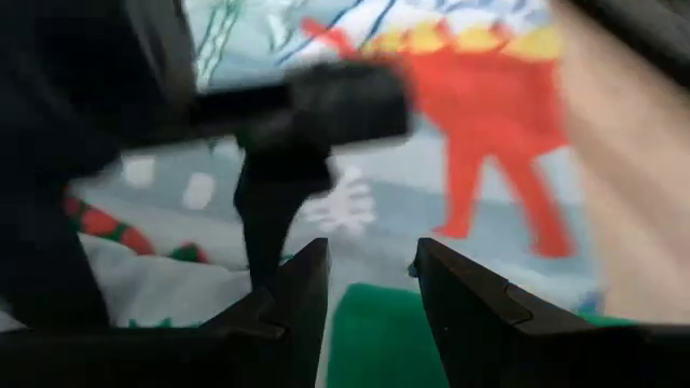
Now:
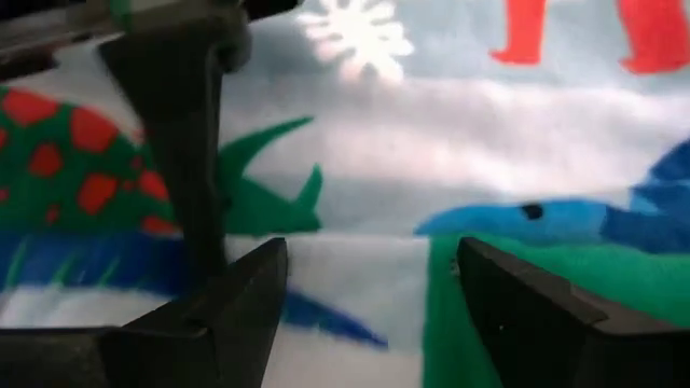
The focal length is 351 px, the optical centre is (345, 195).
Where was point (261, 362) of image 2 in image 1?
on the gripper
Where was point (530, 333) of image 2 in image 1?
on the gripper
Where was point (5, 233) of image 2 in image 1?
moved
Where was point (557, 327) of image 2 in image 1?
on the gripper
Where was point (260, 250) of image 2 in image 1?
on the gripper
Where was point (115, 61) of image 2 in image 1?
moved
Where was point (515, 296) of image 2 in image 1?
on the gripper
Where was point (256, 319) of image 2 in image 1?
on the gripper
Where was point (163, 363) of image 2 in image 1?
on the gripper
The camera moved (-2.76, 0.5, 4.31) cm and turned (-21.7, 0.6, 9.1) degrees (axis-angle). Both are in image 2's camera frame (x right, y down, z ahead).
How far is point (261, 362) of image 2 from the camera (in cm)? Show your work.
Same point in image 1: it moves with the camera, so can't triangulate
Depth: about 8.2 cm
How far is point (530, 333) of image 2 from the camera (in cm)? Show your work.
Same point in image 1: it moves with the camera, so can't triangulate
Depth: about 7.2 cm
